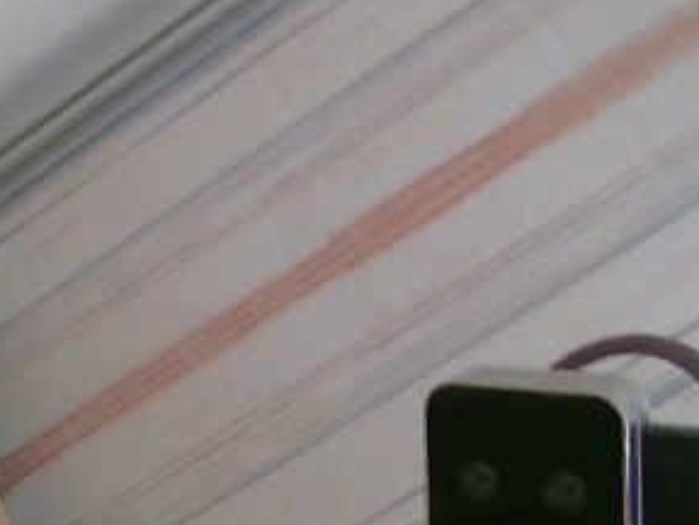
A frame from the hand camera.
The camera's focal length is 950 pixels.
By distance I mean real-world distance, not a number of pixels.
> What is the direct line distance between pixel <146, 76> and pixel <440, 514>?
71.8 cm
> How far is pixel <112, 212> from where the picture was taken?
84.2 cm
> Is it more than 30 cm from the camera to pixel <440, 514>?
no
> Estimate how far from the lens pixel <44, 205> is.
85.5 cm
